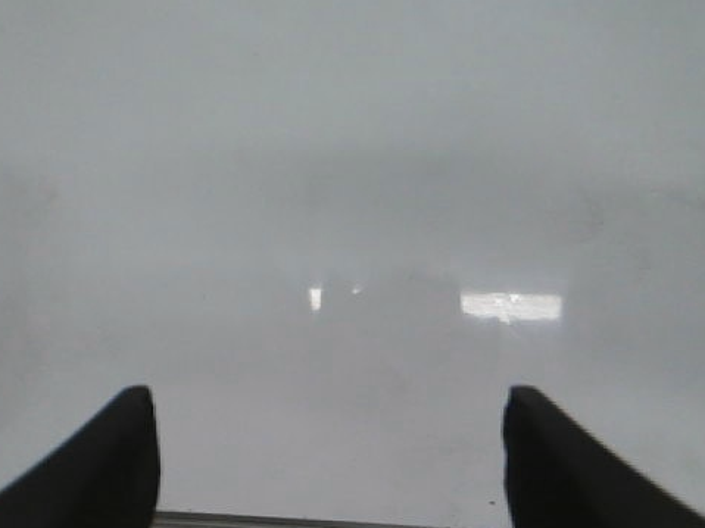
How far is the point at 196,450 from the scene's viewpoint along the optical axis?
0.31 meters

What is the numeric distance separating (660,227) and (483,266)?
0.07 meters

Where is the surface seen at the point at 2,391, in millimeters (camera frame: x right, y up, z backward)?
(-152, -55, -314)

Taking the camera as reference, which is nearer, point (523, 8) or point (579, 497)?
point (579, 497)

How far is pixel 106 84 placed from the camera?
30.6 cm

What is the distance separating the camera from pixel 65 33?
1.004ft

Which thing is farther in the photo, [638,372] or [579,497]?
[638,372]

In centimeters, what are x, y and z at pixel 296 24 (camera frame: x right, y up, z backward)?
(-2.3, 10.1, -29.9)

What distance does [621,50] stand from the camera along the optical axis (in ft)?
0.95

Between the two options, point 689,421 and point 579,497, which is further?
point 689,421

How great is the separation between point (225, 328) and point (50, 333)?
77 mm

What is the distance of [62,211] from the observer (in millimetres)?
309

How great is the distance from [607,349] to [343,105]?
0.480 feet

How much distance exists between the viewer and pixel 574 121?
292mm

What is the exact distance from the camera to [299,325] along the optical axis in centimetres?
30.4

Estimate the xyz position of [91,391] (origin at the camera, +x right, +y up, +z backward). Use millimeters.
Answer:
(-112, -55, -311)

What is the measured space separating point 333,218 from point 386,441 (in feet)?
0.31

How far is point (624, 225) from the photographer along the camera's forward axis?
293 mm

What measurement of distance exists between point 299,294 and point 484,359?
81mm

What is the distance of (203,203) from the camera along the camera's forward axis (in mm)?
305

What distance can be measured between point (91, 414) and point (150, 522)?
0.734 ft
